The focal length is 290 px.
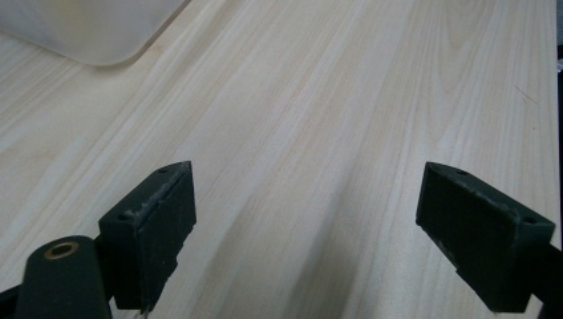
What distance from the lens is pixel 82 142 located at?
0.140 m

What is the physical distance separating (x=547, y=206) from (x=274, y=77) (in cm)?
16.0

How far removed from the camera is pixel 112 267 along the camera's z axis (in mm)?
65

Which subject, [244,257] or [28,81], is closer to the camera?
[244,257]

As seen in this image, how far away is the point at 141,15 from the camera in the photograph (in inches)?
5.83

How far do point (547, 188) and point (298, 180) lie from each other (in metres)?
0.133

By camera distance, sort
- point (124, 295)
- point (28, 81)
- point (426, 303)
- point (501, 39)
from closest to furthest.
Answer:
point (124, 295) < point (426, 303) < point (28, 81) < point (501, 39)

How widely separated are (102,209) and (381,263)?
0.416 feet

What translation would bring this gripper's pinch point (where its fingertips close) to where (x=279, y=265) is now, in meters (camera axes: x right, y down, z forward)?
(-0.011, 0.038, 0.011)

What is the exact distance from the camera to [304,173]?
0.144 meters

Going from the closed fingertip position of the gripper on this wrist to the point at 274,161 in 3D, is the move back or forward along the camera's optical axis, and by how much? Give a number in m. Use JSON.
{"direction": "forward", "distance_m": 0.032}

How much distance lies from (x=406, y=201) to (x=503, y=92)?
108 millimetres

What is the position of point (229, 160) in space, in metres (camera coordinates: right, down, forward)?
(-0.026, 0.000, 0.144)

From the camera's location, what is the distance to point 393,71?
181 mm

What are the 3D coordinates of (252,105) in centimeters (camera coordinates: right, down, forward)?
(-1.6, -3.0, 15.9)

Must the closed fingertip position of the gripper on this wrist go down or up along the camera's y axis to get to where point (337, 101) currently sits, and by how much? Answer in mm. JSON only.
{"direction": "up", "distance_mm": 41}

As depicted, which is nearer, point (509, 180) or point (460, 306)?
point (460, 306)

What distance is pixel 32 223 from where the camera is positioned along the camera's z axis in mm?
122

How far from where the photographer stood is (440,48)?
0.193 meters

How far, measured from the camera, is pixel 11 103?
0.146m

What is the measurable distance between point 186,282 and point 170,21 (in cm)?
15.5

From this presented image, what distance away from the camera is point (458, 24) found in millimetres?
207

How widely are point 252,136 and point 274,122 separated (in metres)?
0.014

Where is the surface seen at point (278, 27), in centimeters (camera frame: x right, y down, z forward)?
(-0.2, -8.7, 18.8)

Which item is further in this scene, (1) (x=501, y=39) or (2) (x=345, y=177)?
(1) (x=501, y=39)

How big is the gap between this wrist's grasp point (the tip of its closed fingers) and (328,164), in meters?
0.038

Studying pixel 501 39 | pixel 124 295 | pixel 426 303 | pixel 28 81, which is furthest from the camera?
pixel 501 39
